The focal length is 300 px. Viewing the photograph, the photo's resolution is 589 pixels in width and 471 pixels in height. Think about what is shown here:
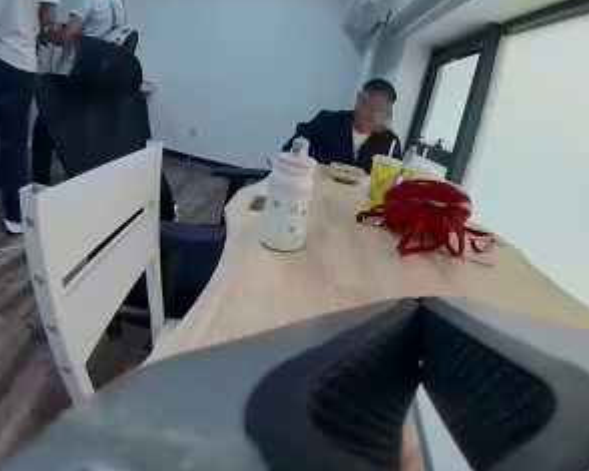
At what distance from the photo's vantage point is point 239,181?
48.18 inches

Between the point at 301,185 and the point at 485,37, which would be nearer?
the point at 301,185

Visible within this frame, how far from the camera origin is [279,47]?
9.613 feet

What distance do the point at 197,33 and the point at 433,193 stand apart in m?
3.413

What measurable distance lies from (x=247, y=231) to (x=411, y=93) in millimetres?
2165

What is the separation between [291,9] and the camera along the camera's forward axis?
2752 millimetres

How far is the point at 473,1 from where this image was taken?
997 mm

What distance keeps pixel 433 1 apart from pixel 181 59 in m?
2.721

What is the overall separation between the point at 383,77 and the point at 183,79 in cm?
219.2

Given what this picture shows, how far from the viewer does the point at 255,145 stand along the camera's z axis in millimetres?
3386

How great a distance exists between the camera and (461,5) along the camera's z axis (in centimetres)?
110.1

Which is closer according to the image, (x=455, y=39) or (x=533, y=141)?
(x=533, y=141)

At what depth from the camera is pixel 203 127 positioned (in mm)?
3353

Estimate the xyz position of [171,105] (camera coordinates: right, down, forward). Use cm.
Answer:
(-143.9, -133.6, 327.8)

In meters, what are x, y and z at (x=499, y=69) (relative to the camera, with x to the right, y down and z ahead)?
(1.091, -0.888, 1.209)

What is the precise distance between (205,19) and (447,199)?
3.447 m

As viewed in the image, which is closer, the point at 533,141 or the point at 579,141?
the point at 579,141

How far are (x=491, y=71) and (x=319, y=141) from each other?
106.0cm

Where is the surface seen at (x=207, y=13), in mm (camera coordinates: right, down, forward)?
(-1127, -2267, 2841)

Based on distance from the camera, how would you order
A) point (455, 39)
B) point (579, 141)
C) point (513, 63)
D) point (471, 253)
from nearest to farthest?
point (471, 253) < point (579, 141) < point (513, 63) < point (455, 39)

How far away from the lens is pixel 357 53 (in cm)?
288.8

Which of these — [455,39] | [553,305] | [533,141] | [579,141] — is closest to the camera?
[553,305]

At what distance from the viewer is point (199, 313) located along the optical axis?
38.0 centimetres
